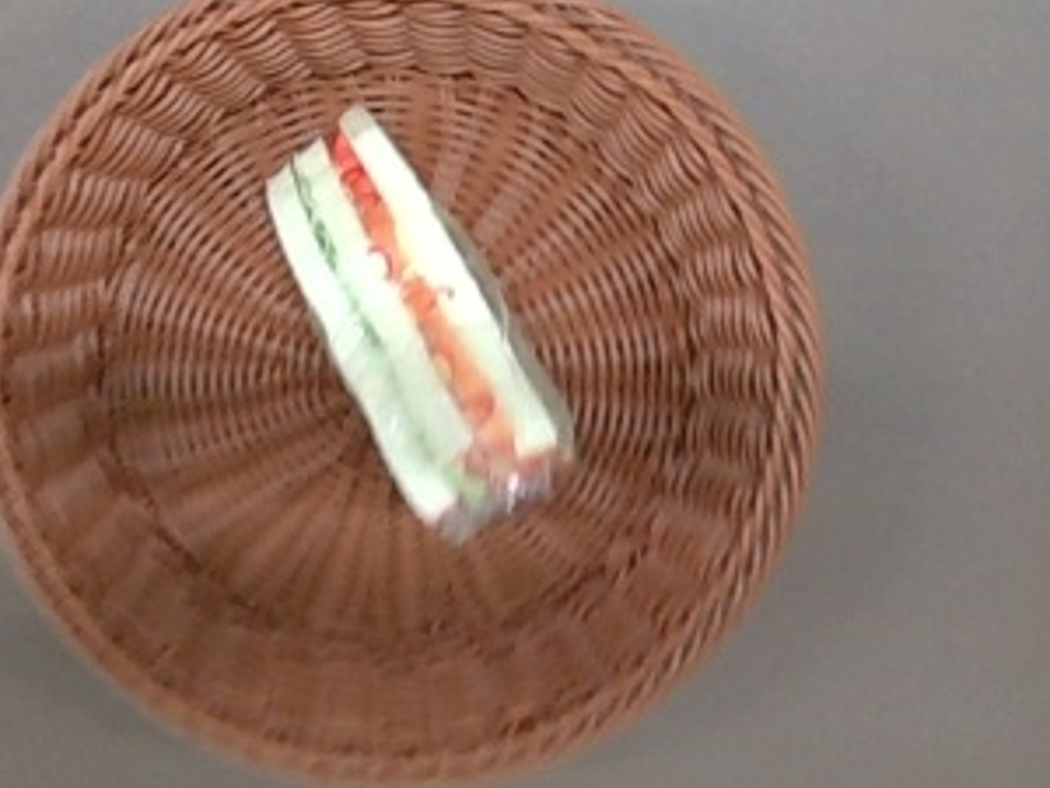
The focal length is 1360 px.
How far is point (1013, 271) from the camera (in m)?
0.509
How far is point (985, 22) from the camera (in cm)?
49.2
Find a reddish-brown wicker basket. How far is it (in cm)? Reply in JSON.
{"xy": [201, 516], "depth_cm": 52.1}
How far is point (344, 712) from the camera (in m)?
0.509
